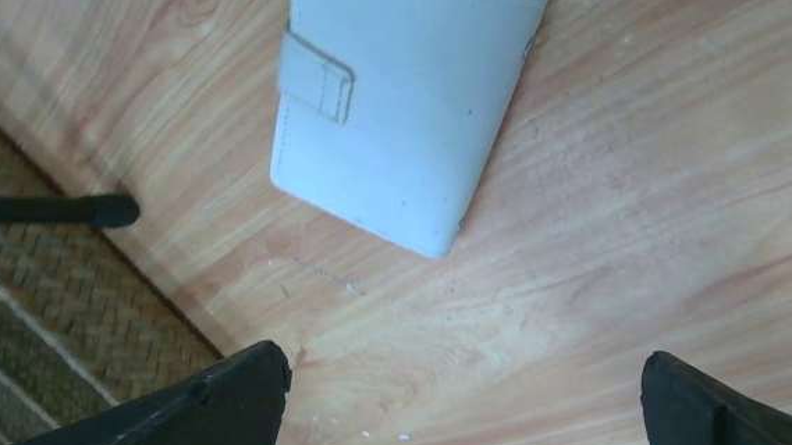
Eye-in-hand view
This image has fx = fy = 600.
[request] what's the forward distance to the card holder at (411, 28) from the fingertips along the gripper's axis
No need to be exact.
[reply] 4 in
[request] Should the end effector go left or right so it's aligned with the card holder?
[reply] left
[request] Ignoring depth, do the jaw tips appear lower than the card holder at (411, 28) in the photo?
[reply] yes
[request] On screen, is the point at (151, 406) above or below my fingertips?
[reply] below
